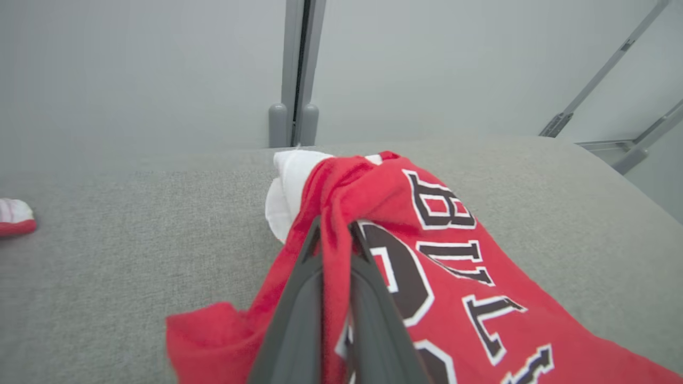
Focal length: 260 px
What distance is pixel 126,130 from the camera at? It's 0.499 meters away.
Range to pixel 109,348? Looks like 0.135 meters.
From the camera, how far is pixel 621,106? Close to 1.028 meters.
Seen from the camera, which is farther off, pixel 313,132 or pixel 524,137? Pixel 313,132 is further away.
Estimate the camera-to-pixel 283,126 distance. Roughly 0.600 meters.
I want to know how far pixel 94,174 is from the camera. The depth is 0.222 meters.
